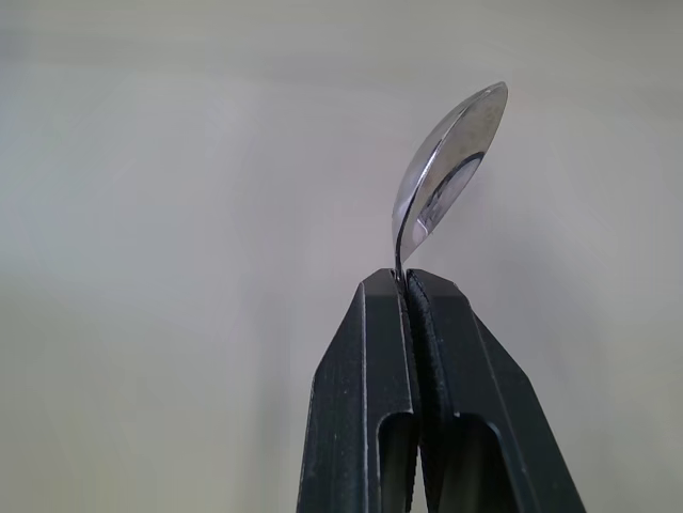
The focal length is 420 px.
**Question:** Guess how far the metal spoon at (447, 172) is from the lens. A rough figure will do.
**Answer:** 99 millimetres.

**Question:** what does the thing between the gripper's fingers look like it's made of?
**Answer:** shiny metal

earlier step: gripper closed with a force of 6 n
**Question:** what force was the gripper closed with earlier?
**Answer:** 6 n

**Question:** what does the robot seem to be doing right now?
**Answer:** holding a spoon

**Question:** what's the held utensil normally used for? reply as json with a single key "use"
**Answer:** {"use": "eating, stirring or scooping food"}

